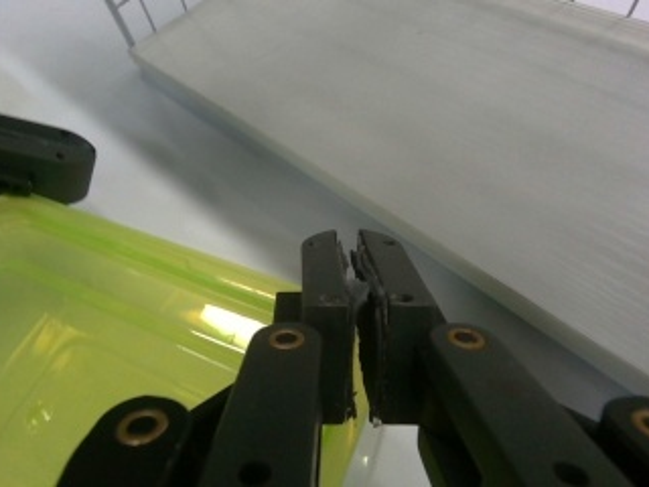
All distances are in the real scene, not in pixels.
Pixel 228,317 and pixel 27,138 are 3.6 inches apart.
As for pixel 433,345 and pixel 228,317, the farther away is pixel 228,317.
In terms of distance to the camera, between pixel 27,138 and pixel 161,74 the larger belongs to pixel 161,74.
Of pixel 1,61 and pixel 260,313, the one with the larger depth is pixel 1,61.
